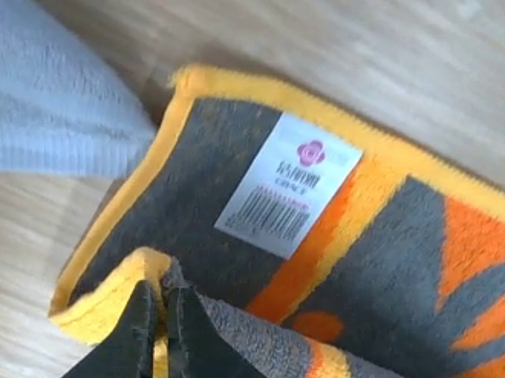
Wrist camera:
1. What's the minimum gripper opening that fits around the small white label (cm)?
Approximately 3.0 cm
2. Give me the range from the camera to the small white label. (Unit: cm)
Approximately 19.6 cm
3. Range to the towel at (343,257) (cm)?
Approximately 21.5 cm
